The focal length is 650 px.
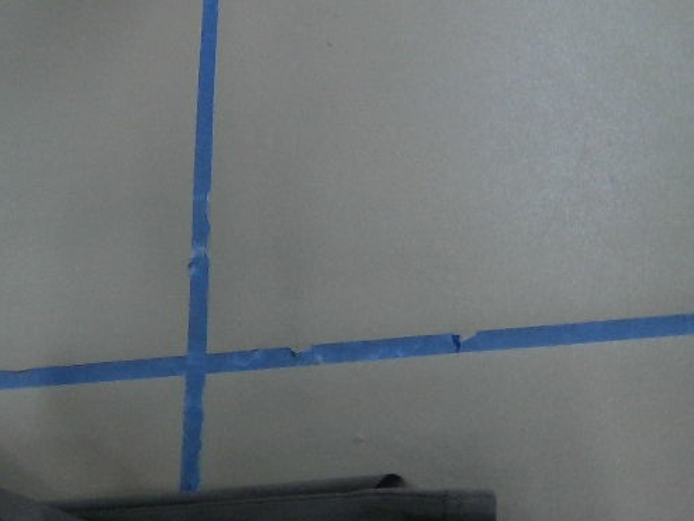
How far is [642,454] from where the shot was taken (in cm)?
27.3

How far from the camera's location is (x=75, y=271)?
0.357m

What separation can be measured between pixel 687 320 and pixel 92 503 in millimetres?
288

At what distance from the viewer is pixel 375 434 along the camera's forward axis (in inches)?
11.63

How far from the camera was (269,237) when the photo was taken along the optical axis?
13.57 inches

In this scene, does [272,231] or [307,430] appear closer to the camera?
[307,430]

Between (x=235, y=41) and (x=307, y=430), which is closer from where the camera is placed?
(x=307, y=430)

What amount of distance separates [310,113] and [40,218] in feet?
0.536

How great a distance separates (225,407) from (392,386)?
0.081 metres

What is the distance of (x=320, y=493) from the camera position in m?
0.287

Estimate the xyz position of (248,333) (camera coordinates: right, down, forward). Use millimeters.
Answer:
(-49, 36, 326)

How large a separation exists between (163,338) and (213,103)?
14.2 centimetres

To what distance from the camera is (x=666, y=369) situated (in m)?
0.285

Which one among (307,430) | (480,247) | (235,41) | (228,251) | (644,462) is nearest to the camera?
(644,462)

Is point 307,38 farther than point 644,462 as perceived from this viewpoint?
Yes

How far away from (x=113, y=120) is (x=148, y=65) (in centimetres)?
4.2

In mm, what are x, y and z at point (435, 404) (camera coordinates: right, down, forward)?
(41, 66, 296)

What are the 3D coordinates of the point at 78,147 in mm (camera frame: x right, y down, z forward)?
(-157, -66, 390)

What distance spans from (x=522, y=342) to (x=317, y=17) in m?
0.231

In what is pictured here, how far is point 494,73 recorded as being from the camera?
0.362m

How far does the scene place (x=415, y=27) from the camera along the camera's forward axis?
38.3cm

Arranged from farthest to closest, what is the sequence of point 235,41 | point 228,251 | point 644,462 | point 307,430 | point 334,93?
1. point 235,41
2. point 334,93
3. point 228,251
4. point 307,430
5. point 644,462

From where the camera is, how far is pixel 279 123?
1.221 ft
